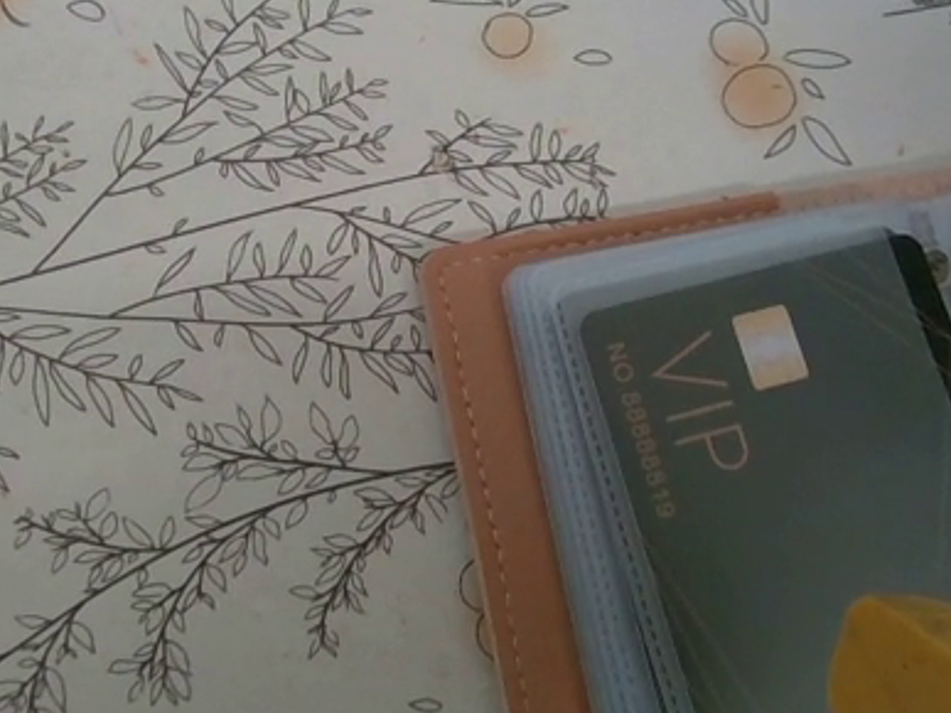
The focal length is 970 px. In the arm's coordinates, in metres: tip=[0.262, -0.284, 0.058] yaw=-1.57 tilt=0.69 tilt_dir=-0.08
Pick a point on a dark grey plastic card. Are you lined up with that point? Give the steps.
Dark grey plastic card: pixel (797, 490)
Where the gripper would land if lowered vertically: (341, 614)
Gap right in the image ≈ 0.063 m
Gap up in the image ≈ 0.017 m
Image right, in the arm's axes = (cos(yaw), sin(yaw)) = (cos(-1.57), sin(-1.57)) = (0.001, -1.000)
Image up, in the arm's axes = (-sin(yaw), cos(yaw)) = (1.000, 0.001)
Move = gap right · image right + gap up · image up = 0.063 · (0.001, -1.000) + 0.017 · (1.000, 0.001) = (0.017, -0.063) m
Goal = tip + move = (0.262, -0.284) + (0.017, -0.063) = (0.279, -0.347) m
Length of the move = √(0.017² + (-0.063)²) = 0.065 m
Lined up (within 0.02 m)? 0.065 ≥ 0.02, so no
